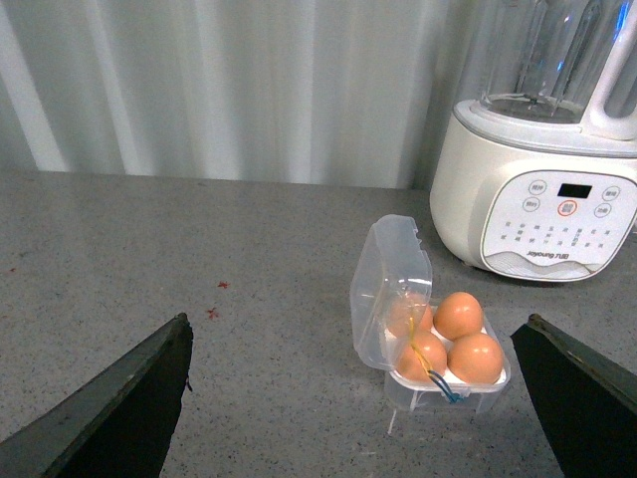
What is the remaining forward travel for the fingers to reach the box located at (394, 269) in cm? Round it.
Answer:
14 centimeters
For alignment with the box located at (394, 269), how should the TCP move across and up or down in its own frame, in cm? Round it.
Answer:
4 centimeters right, 8 centimeters down
